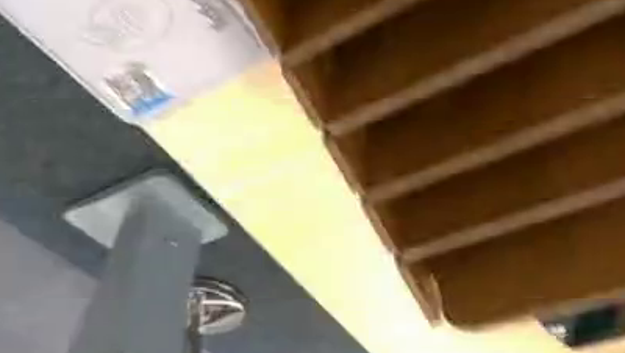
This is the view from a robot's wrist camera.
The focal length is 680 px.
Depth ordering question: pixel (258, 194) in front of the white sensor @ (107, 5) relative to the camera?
no
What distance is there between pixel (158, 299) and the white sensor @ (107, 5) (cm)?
126.2 cm
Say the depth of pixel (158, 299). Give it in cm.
144.2 cm
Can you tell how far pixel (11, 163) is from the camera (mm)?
1479 mm
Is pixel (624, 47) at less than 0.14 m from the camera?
no
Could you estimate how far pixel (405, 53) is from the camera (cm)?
21.1 cm
